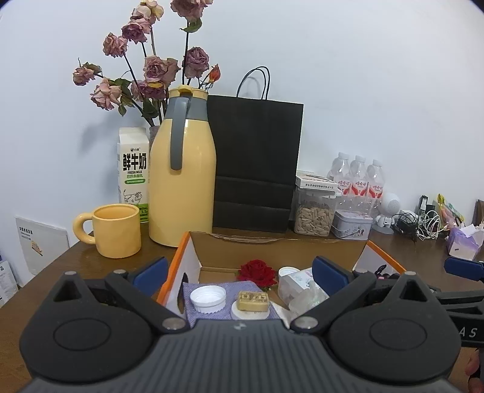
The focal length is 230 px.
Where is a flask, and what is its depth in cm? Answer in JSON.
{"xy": [183, 181], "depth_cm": 40.0}
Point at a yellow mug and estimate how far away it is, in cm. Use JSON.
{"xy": [116, 231], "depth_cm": 34.7}
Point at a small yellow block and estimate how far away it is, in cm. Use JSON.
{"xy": [253, 301], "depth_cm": 21.4}
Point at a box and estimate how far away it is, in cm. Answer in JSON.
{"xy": [281, 251], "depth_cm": 36.5}
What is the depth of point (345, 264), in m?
0.38
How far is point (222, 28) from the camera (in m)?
0.53
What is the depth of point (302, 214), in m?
0.55
